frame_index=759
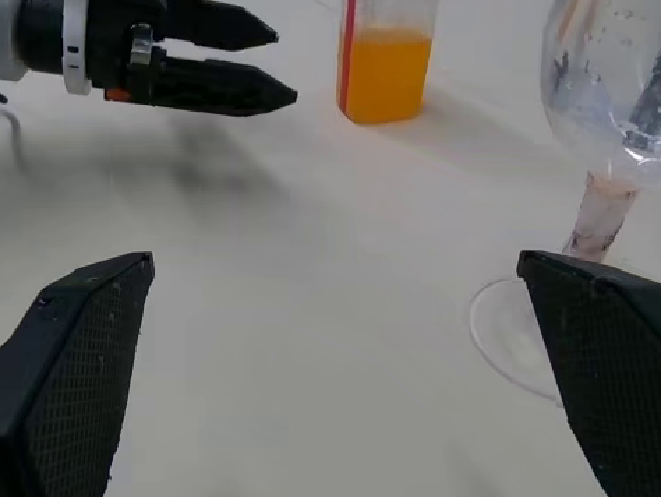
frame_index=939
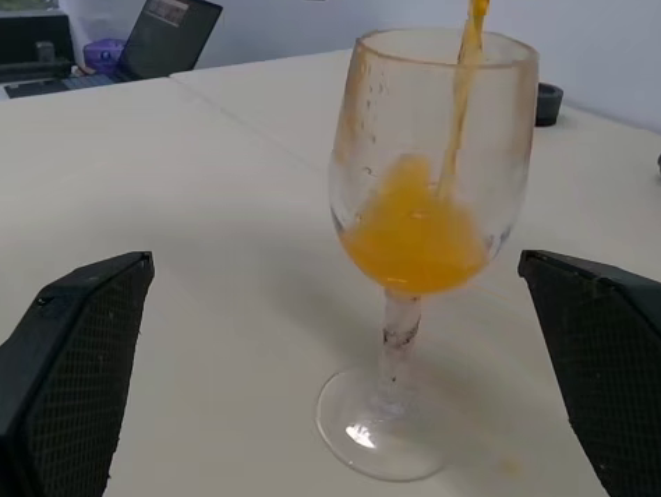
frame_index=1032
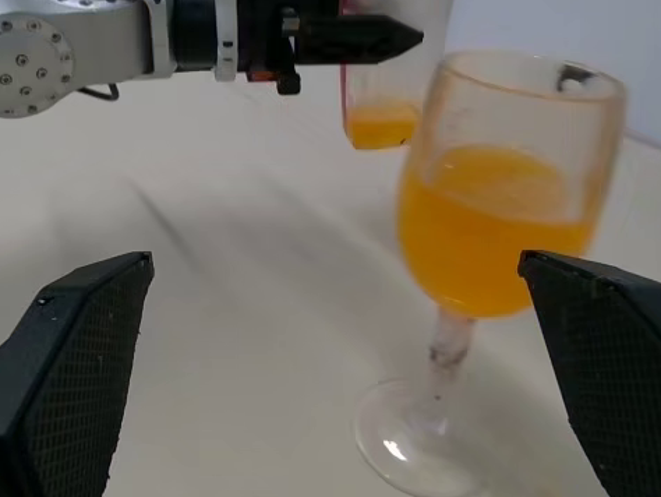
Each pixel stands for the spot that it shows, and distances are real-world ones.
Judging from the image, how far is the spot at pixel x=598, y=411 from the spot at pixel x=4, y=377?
approx 8.0 centimetres
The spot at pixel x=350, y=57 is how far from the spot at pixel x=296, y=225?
Roughly 14.7 centimetres.
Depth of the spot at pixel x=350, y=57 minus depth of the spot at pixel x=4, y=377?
Depth difference is 23.5 centimetres.
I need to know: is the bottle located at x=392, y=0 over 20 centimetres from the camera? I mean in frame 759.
yes
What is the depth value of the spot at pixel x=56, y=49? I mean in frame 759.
Approximately 26.2 centimetres.
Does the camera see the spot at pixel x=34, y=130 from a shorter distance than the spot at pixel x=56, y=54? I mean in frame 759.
no
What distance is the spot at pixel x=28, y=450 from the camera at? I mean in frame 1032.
Roughly 5.7 centimetres.
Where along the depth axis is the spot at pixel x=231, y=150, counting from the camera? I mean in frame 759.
Close to 34.7 centimetres.
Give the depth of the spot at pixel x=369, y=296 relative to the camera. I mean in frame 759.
It's roughly 25.5 centimetres from the lens.
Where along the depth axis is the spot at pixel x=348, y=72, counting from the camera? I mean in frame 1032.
About 31.5 centimetres from the camera.
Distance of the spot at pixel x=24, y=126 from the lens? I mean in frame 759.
The camera is 36.1 centimetres from the spot at pixel x=24, y=126.
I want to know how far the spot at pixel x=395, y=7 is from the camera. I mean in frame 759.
Close to 33.0 centimetres.
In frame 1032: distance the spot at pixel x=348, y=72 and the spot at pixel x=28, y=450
Around 28.9 centimetres.
